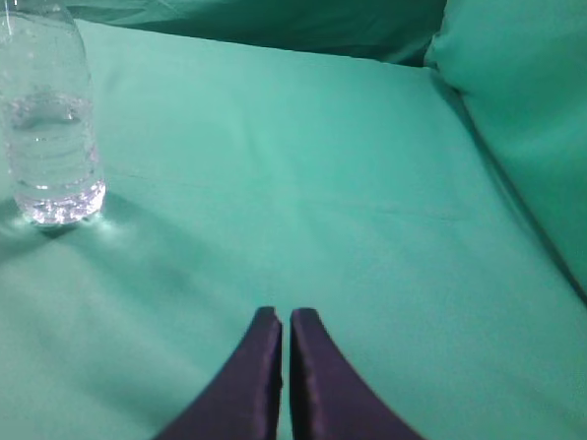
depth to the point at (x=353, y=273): 31.8 cm.
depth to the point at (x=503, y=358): 27.6 cm.
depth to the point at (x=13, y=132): 27.0 cm.
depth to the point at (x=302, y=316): 11.1 cm.
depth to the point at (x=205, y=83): 53.4 cm.
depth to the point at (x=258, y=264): 31.7 cm.
